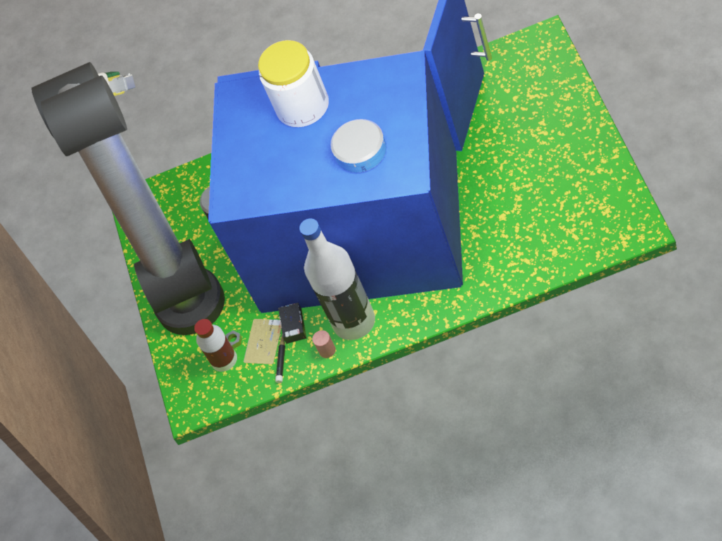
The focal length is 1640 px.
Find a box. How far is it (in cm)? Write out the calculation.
Pixel: (292, 322)
Opposite edges: (289, 305), (295, 341)
Apparent size = √((295 − 289)² + (341 − 305)²) = 36 px
Physical size ≈ 6.6 cm
Distance = focal length × physical size / apparent size = 1640 × 6.6 / 36 = 300.7 cm
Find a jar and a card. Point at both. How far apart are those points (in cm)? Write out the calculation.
Jar: pixel (292, 83), depth ≈ 257.8 cm
Card: pixel (263, 341), depth ≈ 282.1 cm
Offset across the image ≈ 42.3 cm
Depth offset = 282.1 − 257.8 = 24.3 cm
Straight-line distance = √(offset across the image² + depth offset²) = √(42.3² + 24.3²) = 48.8 cm
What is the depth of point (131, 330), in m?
3.70
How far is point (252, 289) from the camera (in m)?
2.78
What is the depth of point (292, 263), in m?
2.71
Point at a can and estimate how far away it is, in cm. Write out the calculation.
Pixel: (358, 146)
Opposite edges: (349, 121), (368, 170)
Apparent size = √((368 − 349)² + (170 − 121)²) = 53 px
Physical size ≈ 8.8 cm
Distance = focal length × physical size / apparent size = 1640 × 8.8 / 53 = 272.3 cm
